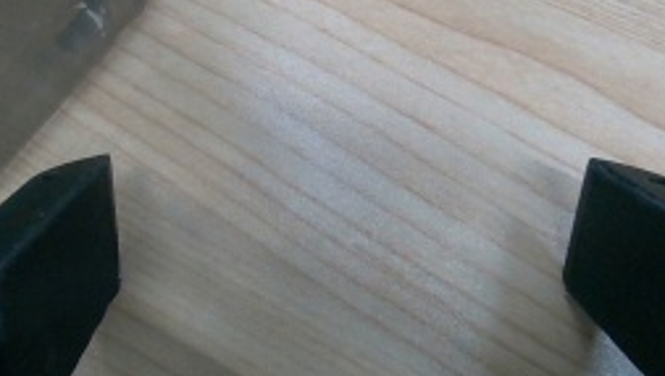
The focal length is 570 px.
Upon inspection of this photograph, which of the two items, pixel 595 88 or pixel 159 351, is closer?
pixel 159 351

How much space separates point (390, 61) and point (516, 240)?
4.5 cm

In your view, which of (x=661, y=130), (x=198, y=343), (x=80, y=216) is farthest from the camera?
(x=661, y=130)

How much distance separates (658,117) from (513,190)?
0.037 meters

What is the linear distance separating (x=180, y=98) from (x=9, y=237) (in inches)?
2.33

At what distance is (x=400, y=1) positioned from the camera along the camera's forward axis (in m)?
0.131

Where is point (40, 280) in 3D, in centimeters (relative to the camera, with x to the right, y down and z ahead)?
(-3.5, 1.1, 6.6)

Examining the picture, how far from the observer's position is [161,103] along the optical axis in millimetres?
116

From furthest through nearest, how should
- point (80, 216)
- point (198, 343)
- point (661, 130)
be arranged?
point (661, 130) > point (198, 343) > point (80, 216)

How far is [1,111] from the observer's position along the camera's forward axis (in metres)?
0.112

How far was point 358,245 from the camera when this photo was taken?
105 millimetres

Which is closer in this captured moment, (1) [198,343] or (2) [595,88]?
(1) [198,343]

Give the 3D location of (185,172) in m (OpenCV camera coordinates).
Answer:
(-0.029, -0.003, 0.109)

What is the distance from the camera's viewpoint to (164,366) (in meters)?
0.094

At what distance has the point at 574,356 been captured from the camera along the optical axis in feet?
0.327

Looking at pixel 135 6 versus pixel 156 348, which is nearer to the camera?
pixel 156 348

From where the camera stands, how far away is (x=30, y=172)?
0.350 feet

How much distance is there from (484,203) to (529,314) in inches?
0.84

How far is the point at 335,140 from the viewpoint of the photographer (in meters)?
0.115

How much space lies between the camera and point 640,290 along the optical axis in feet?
0.258

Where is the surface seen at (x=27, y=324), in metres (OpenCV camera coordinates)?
(-0.035, 0.016, 0.063)

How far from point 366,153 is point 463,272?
0.029 meters

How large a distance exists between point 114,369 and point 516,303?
0.227 feet
